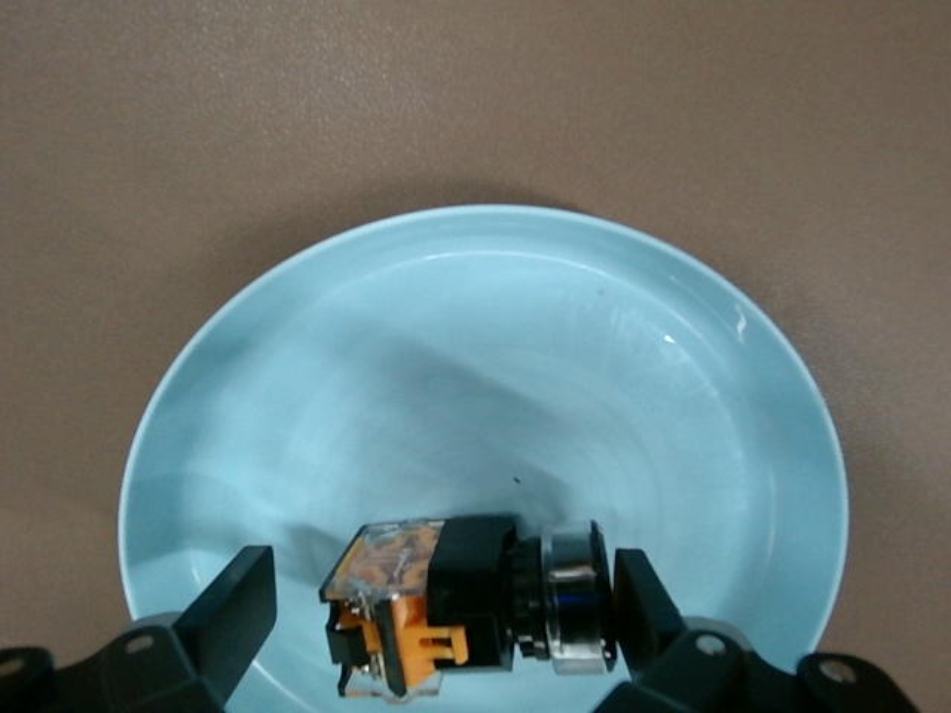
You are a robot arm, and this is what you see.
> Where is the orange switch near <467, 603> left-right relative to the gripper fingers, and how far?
Right 0.7 cm.
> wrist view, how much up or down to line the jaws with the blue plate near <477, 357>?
Up 6.5 cm.
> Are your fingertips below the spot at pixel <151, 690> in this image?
No.
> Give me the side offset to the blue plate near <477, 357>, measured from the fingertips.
Right 1.0 cm.
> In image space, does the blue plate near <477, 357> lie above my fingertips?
Yes.
